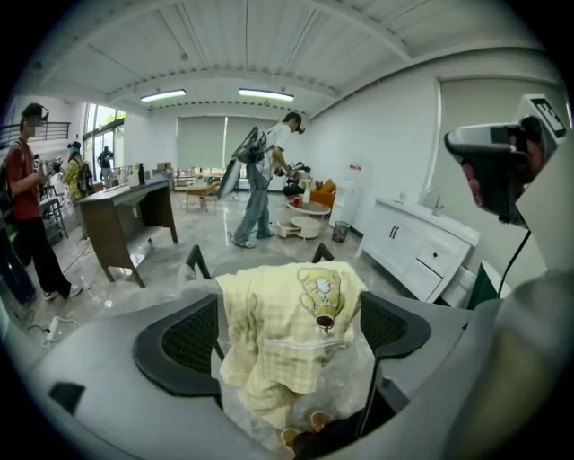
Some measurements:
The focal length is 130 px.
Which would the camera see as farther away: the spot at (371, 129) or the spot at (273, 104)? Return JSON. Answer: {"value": "spot at (273, 104)"}
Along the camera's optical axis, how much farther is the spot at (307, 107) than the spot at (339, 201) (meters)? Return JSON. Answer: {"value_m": 0.94}
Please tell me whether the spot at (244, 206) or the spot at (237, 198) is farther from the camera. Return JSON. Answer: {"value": "spot at (237, 198)"}
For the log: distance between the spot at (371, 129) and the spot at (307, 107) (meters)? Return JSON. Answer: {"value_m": 2.60}
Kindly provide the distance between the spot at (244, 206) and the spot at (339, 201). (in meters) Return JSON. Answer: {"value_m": 2.00}
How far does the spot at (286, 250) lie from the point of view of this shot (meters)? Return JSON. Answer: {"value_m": 1.58}
